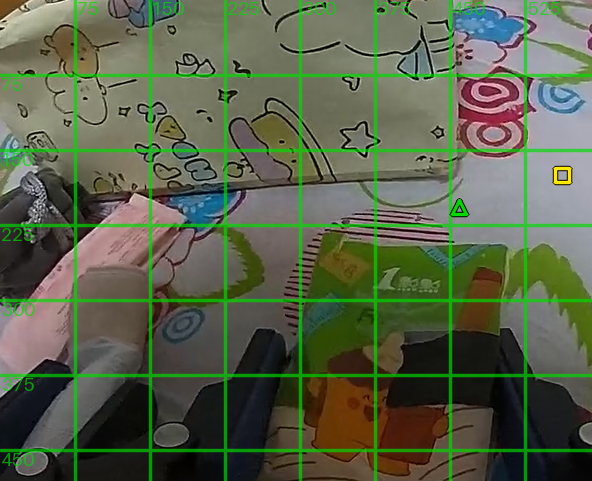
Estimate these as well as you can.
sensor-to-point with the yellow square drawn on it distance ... 164 mm.
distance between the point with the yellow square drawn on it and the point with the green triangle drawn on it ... 45 mm.
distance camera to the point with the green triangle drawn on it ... 166 mm.
